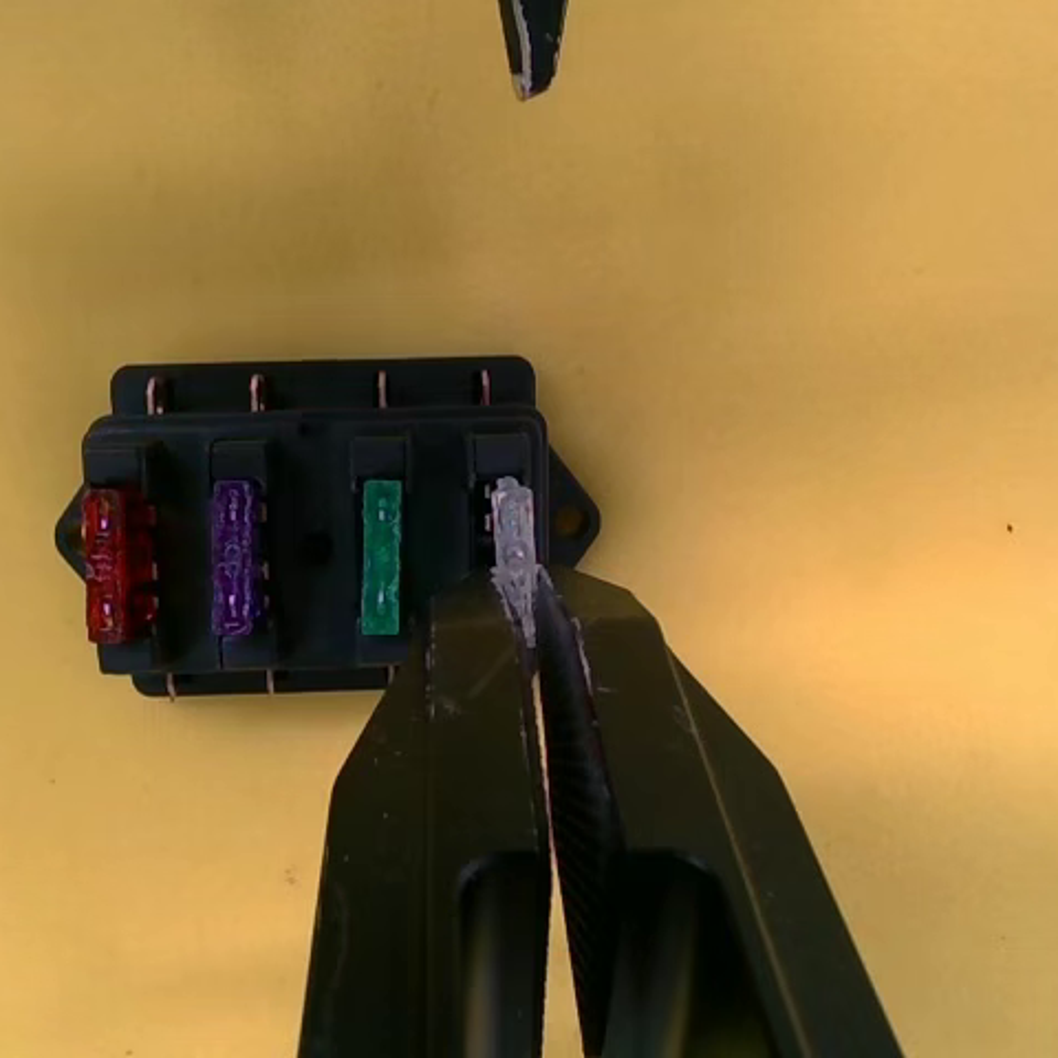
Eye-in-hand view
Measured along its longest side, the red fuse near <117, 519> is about 0.8 in.
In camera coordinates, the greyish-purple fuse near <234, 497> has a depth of 4.5 in.
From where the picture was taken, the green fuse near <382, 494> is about 4.4 in away.
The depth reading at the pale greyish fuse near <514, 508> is 4.2 in.
